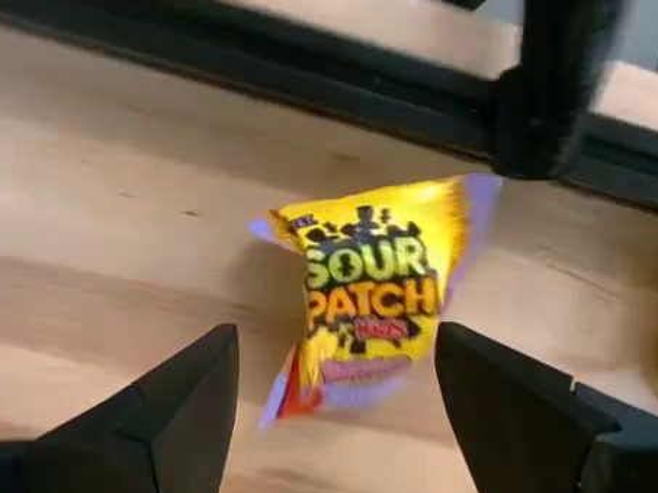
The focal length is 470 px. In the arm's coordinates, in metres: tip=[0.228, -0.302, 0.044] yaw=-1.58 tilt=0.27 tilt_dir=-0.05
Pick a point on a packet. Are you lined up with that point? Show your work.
Packet: at (382, 239)
Where the gripper would land: (338, 323)
Gap right in the image ≈ 0.012 m
Gap up in the image ≈ 0.023 m
Image right, in the arm's axes = (cos(yaw), sin(yaw)) = (cos(-1.58), sin(-1.58)) = (-0.009, -1.000)
Image up, in the arm's axes = (-sin(yaw), cos(yaw)) = (1.000, -0.009)
Move = gap right × image right + gap up × image up = 0.012 × (-0.009, -1.000) + 0.023 × (1.000, -0.009) = (0.023, -0.012) m
Target = tip + move = (0.228, -0.302) + (0.023, -0.012) = (0.251, -0.314) m
Length of the move = √(0.023² + (-0.012)²) = 0.026 m
Lined up (within 0.02 m)? 0.026 ≥ 0.02, so no
